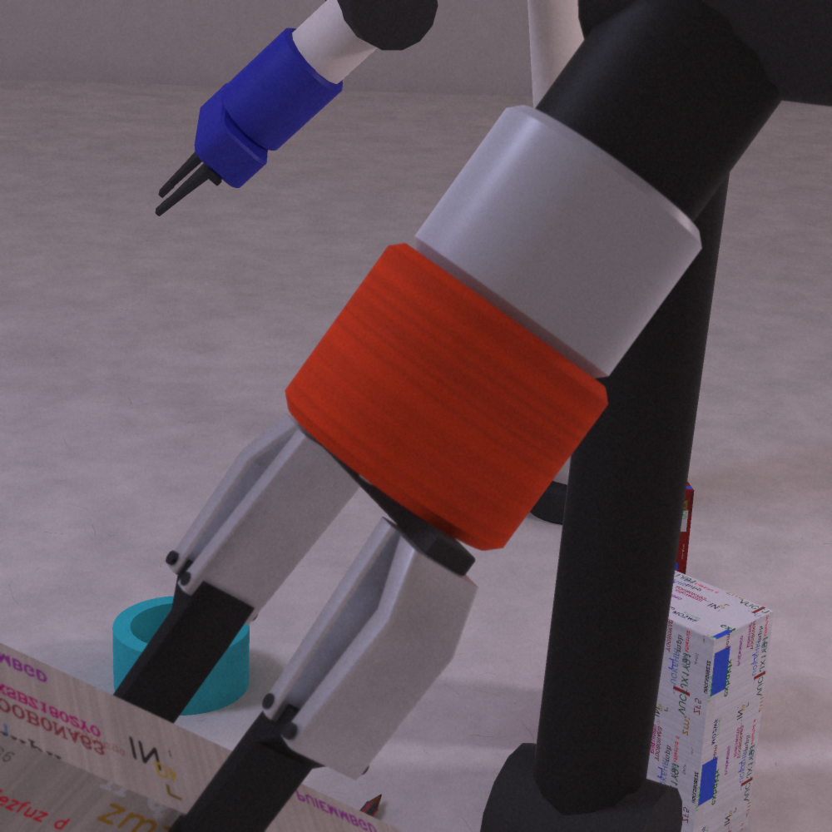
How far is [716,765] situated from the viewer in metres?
1.127

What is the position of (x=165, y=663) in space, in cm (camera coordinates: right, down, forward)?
(-7.6, 7.5, 53.4)

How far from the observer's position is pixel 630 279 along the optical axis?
0.472 metres

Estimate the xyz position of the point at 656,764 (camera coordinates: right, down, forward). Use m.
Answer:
(0.155, 0.225, 1.140)

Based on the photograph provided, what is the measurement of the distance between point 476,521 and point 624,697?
0.371 m

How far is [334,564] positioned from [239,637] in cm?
25.2

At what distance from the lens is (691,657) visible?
1099 millimetres

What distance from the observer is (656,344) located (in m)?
0.779

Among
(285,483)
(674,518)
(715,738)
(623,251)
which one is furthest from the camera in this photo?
(715,738)

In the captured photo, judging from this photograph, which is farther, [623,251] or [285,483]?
[285,483]

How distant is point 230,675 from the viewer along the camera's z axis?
1298 millimetres

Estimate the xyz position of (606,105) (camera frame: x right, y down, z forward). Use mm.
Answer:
(51, -83, 470)

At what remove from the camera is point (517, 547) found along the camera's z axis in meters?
1.598

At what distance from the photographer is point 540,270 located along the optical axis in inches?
18.31

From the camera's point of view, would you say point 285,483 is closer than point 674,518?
Yes

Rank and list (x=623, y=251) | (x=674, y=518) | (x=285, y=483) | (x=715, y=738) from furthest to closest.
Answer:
(x=715, y=738) → (x=674, y=518) → (x=285, y=483) → (x=623, y=251)

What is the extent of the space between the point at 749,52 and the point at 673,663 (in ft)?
2.278

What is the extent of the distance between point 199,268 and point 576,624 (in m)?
1.701

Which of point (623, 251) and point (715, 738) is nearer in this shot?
point (623, 251)

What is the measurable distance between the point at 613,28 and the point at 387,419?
123 mm

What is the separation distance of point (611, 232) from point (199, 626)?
17.6 cm

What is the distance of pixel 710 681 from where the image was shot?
1094mm

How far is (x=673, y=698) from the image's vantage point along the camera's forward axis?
3.665 ft
